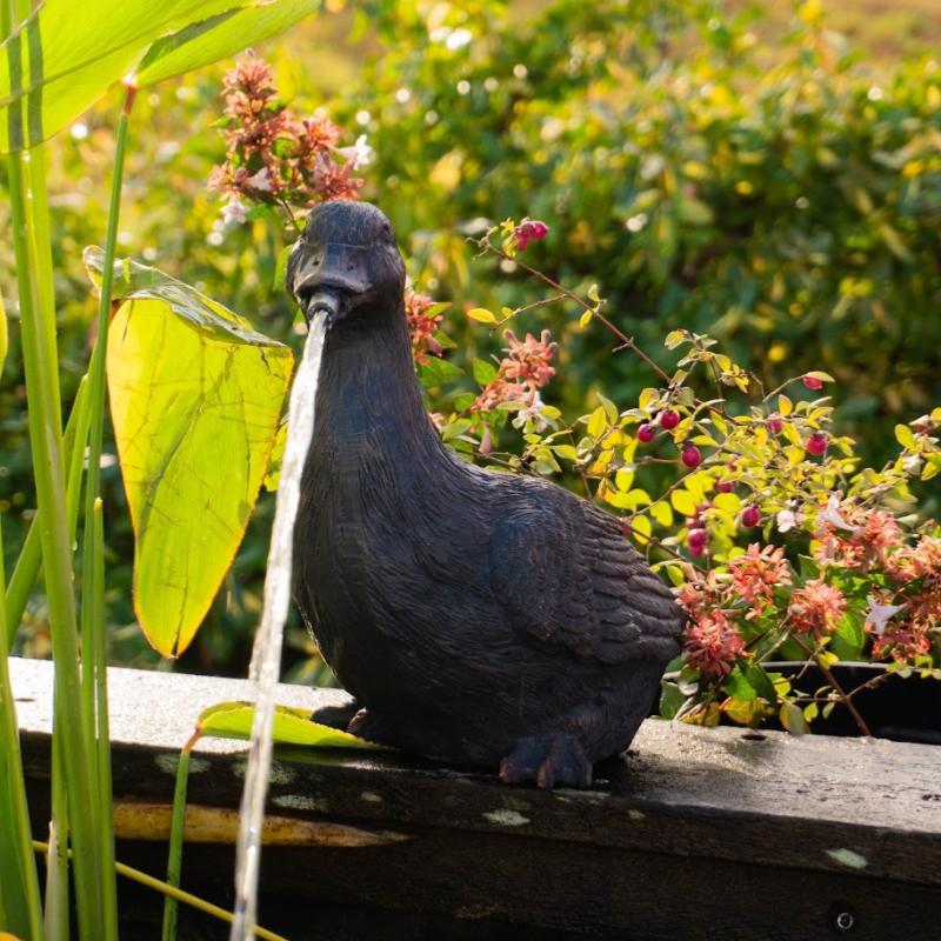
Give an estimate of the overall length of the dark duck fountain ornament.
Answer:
29.4 centimetres.
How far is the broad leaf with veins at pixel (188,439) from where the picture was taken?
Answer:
117.8 centimetres.
